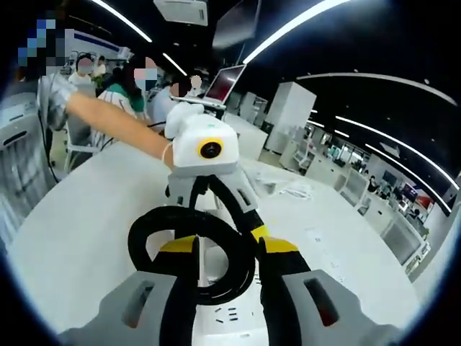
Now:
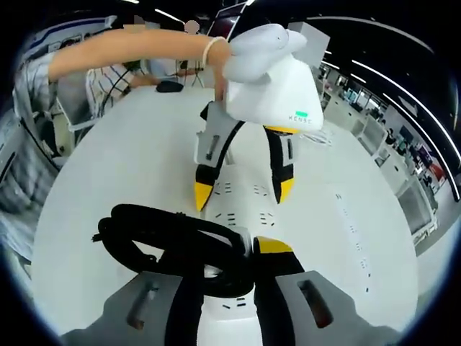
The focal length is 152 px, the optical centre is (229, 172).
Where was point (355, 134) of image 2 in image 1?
[337, 189]
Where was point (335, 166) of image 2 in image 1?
[314, 215]
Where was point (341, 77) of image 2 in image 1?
[326, 135]
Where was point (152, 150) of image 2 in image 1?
[151, 189]
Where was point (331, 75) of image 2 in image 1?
[316, 134]
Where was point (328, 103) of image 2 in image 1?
[311, 162]
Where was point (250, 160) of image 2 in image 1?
hidden
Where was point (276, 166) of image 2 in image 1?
moved
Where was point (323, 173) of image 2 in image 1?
[302, 221]
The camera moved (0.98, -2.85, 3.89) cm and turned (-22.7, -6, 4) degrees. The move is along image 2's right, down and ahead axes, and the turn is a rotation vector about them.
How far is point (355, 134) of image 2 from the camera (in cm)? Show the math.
Same point in image 1: (337, 189)
Lens distortion: too large to triangulate
Depth by eye: about 162.2 cm
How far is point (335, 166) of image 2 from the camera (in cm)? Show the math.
Same point in image 1: (314, 215)
Lens distortion: too large to triangulate
Depth by eye: about 35.3 cm
